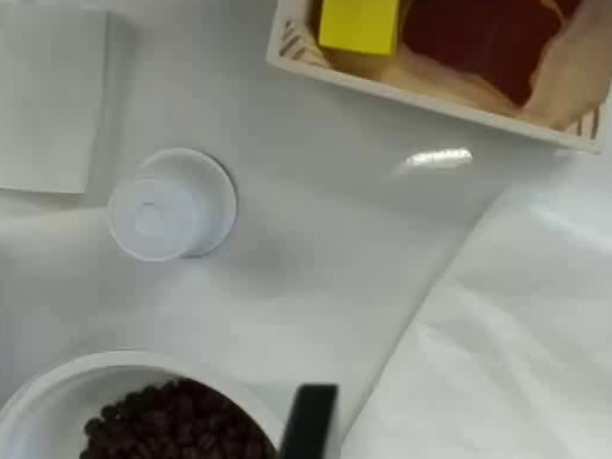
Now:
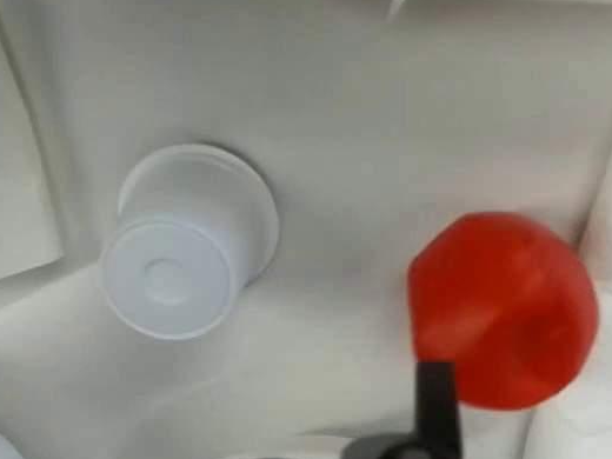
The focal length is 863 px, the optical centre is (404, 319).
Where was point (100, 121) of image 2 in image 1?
[146, 118]
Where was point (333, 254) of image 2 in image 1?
[262, 254]
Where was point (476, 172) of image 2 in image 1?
[371, 231]
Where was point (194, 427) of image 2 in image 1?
[123, 346]
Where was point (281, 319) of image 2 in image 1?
[213, 287]
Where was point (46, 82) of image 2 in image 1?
[122, 83]
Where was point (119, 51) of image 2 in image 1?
[175, 80]
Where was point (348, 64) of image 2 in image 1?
[313, 136]
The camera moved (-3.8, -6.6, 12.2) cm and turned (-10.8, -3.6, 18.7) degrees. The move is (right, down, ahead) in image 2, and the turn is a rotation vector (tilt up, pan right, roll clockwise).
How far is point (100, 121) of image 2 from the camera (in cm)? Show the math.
In image 1: (146, 118)
Lens distortion: small
With the camera's turn undone = (146, 118) rotated by (10.8, 3.6, -18.7) degrees = (112, 36)
Disparity in y = 36 − 121 = -85 px
Pixels from centre = 36 − 319 = -283 px
Depth = (focal length × move down − pixels from centre × move ahead) / disparity = (863 × (-6.6) − (-283) × 12.2) / (-85) = (-5695.8 − (-3452.6)) / (-85) = -2243.2 / (-85) = 26.4 cm
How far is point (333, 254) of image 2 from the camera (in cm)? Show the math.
In image 1: (262, 254)
Lens distortion: small
With the camera's turn undone = (262, 254) rotated by (10.8, 3.6, -18.7) degrees = (273, 132)
Disparity in y = 132 − 254 = -122 px
Pixels from centre = 132 − 319 = -187 px
Depth = (focal length × move down − pixels from centre × move ahead) / disparity = (863 × (-6.6) − (-187) × 12.2) / (-122) = (-5695.8 − (-2281.4)) / (-122) = -3414.4 / (-122) = 28.0 cm
